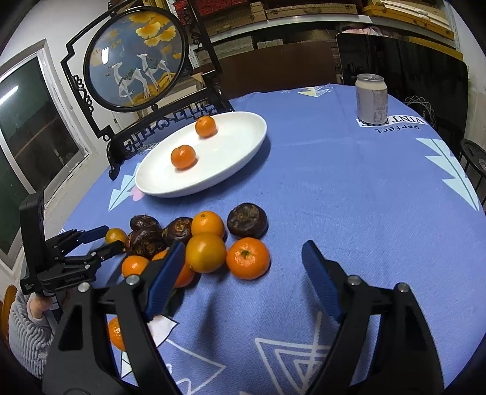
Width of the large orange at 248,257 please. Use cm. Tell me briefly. 3.6 centimeters or so.
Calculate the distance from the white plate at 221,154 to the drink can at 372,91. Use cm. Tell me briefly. About 29.4 centimeters.
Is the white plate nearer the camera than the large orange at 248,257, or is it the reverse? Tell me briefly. Looks like the large orange.
